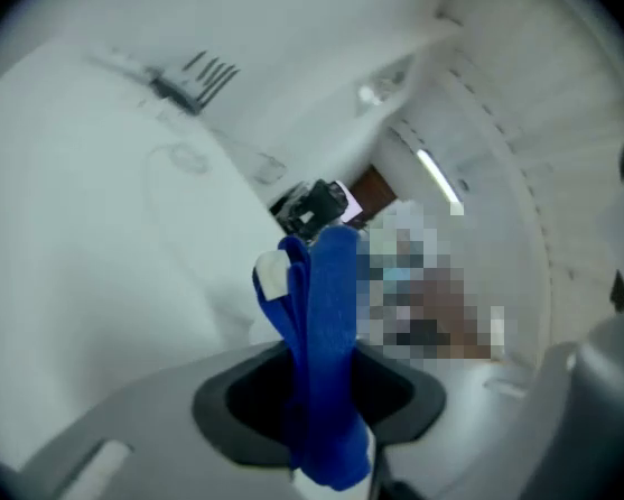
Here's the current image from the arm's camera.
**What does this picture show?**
A tilted wrist-camera view shows a gripper holding a folded blue cloth beside a large white surface, with a room and a pixelated area behind it.

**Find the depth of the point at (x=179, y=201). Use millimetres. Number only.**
197

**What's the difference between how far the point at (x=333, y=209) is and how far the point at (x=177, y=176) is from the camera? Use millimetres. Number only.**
1677

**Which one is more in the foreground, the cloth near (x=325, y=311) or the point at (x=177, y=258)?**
cloth near (x=325, y=311)

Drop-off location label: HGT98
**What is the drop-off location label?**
HGT98

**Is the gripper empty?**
No, the gripper is holding something.

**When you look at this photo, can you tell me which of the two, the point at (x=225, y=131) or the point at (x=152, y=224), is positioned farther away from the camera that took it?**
point at (x=225, y=131)

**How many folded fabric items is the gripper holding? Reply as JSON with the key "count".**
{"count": 1}

